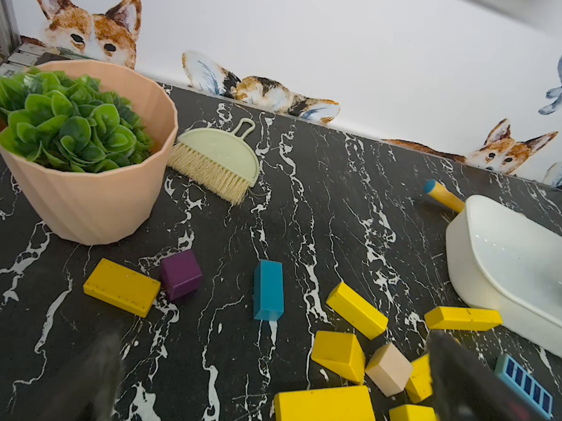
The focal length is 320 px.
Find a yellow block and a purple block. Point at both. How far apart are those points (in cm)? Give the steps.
Yellow block: pixel (323, 411), depth ≈ 27.7 cm
Purple block: pixel (180, 276), depth ≈ 29.8 cm
Gap in the image plane ≈ 16.6 cm
Depth gap = 29.8 − 27.7 = 2.1 cm
Distance = √(gap in the image plane² + depth gap²) = √(16.6² + 2.1²) = 16.7 cm
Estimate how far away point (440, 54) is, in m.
0.538
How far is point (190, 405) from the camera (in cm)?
26.2
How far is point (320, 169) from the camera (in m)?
0.504
